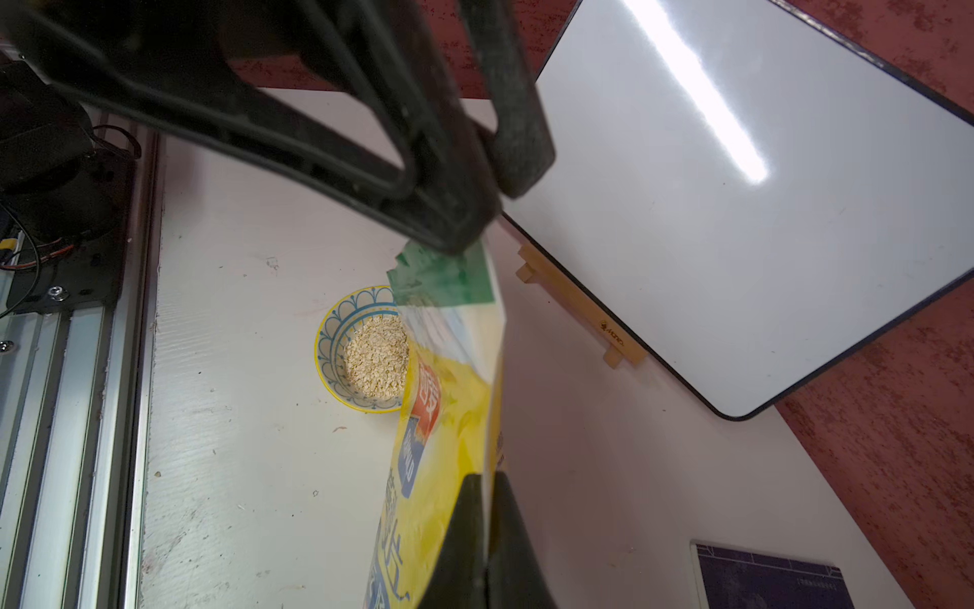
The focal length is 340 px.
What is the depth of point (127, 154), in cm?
40.4
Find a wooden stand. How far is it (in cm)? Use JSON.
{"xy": [539, 271], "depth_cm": 43.3}
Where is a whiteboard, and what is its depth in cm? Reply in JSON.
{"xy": [752, 199], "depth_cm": 33.3}
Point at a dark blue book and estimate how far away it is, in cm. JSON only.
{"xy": [742, 580], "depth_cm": 34.6}
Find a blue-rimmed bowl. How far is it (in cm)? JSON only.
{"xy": [370, 301], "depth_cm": 35.6}
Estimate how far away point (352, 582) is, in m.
0.28
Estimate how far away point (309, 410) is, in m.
0.33
